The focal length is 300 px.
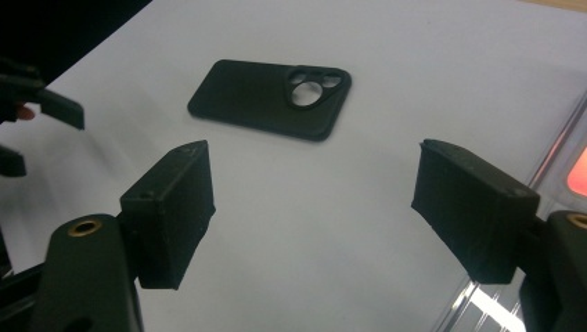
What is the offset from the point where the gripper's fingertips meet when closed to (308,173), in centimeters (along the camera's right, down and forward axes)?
(0.4, 0.0, 13.6)

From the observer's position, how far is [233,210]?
0.252 meters

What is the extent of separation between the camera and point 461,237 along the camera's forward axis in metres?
0.082

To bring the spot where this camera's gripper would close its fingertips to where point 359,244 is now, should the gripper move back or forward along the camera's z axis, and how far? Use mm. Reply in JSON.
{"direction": "forward", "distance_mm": 96}

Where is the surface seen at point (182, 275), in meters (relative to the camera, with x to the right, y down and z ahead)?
(-0.029, 0.029, 0.079)

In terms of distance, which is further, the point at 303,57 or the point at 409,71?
the point at 303,57

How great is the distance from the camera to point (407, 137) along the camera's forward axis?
23.7cm

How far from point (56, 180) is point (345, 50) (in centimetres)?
35.3

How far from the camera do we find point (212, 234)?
0.247 m

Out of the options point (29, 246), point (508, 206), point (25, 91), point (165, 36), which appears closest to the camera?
point (508, 206)

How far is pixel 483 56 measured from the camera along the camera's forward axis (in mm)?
253

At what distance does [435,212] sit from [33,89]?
31.9cm

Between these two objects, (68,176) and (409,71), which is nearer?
(409,71)

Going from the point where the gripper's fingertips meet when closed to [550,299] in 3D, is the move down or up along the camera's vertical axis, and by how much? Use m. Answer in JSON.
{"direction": "down", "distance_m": 0.021}

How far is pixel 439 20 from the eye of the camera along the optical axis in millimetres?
288

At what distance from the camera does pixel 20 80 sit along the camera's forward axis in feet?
0.830

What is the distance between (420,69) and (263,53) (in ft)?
0.560

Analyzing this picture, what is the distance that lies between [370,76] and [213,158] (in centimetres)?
16.6

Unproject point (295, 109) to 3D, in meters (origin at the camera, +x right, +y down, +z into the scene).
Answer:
(0.002, -0.050, 0.272)

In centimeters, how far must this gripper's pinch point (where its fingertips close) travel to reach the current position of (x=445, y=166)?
4.4

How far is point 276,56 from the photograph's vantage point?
33.4 centimetres

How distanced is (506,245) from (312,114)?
0.206 meters

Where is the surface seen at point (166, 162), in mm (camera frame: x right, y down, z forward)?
(-36, -1, 87)

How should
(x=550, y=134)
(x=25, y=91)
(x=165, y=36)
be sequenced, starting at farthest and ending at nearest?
(x=165, y=36) → (x=25, y=91) → (x=550, y=134)

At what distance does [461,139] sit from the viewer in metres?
0.223

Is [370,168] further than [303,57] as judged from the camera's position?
No

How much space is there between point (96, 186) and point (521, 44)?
422mm
